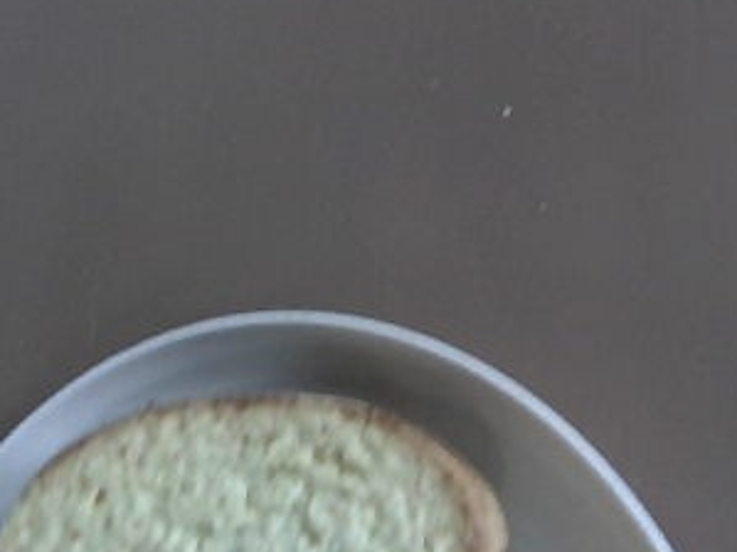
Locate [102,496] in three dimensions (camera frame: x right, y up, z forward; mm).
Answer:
(-53, -44, 233)

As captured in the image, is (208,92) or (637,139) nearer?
(637,139)

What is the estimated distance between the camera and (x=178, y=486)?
23.1 centimetres

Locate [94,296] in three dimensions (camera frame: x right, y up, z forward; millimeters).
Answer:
(-72, -5, 306)

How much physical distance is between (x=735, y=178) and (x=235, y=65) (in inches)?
5.31

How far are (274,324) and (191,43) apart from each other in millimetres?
97

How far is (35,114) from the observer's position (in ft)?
1.071

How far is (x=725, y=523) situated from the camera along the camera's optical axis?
235 millimetres

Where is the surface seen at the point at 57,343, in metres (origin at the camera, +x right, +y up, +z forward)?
(-0.081, -0.018, 0.307)

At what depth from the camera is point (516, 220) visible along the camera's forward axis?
0.871 feet

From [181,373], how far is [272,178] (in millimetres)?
57

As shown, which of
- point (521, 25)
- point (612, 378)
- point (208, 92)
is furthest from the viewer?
point (208, 92)

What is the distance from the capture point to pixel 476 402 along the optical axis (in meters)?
0.239

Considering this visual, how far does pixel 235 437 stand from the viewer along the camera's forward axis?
9.14 inches

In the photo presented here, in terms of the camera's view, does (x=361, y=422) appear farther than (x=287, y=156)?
No

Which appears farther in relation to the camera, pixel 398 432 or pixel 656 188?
pixel 656 188

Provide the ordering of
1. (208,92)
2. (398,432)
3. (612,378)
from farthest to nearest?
1. (208,92)
2. (612,378)
3. (398,432)

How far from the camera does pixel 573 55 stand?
0.881ft

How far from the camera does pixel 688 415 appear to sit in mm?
242

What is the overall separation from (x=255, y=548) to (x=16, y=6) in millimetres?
193

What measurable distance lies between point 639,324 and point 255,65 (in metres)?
0.124

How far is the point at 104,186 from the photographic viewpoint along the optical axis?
12.30 inches

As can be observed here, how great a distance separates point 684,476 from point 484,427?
43mm
